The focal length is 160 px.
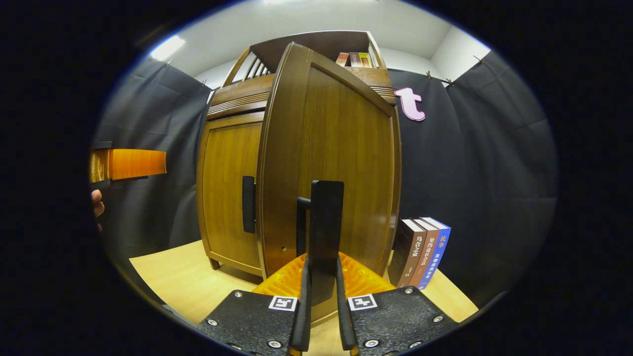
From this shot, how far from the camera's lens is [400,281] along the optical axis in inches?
13.23

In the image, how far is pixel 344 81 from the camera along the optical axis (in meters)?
0.201

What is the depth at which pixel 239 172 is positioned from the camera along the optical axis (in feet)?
1.232

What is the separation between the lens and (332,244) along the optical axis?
116 mm

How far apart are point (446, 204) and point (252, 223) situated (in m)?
0.956

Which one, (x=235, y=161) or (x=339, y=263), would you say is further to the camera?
(x=235, y=161)

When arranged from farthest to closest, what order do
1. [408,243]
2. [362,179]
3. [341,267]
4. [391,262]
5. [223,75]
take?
1. [223,75]
2. [391,262]
3. [408,243]
4. [362,179]
5. [341,267]

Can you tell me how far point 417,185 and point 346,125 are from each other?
72.8 cm

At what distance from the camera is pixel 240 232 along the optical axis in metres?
0.380

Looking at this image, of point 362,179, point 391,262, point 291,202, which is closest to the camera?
point 291,202

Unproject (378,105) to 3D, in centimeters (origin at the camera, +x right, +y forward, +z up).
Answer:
(12.0, 26.2, 17.1)

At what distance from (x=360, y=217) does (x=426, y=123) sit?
87.5cm

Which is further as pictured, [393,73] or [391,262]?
[393,73]

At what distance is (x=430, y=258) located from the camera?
0.311 meters

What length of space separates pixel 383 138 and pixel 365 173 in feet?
0.335

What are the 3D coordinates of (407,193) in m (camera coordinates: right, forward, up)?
(0.473, 0.740, -0.071)

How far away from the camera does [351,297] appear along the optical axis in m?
0.064

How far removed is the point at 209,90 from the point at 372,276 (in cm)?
169.1

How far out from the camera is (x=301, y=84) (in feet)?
0.499

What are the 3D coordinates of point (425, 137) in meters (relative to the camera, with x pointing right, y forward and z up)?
(0.615, 0.717, 0.289)

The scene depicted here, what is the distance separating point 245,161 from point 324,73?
0.301 metres

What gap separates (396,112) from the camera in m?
0.309

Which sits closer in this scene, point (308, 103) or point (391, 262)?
point (308, 103)
